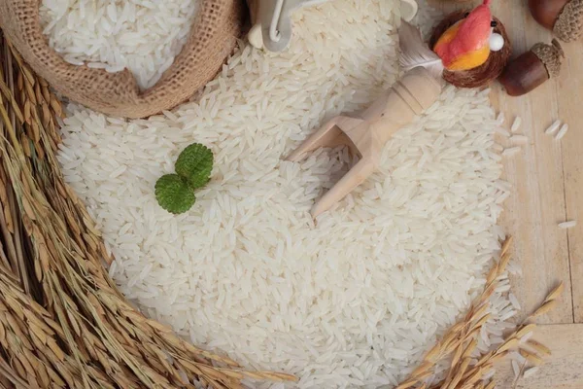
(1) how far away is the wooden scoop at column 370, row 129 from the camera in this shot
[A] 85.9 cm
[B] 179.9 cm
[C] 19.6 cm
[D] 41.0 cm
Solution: [D] 41.0 cm
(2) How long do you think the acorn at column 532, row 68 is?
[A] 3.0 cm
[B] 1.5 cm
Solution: [A] 3.0 cm
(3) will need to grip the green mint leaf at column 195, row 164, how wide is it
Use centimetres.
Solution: 1.4 cm
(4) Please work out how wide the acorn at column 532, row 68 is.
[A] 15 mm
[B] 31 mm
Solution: [A] 15 mm
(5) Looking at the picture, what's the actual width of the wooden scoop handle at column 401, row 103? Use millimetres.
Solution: 15 mm
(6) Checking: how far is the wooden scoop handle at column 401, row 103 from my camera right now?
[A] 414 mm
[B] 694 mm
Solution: [A] 414 mm
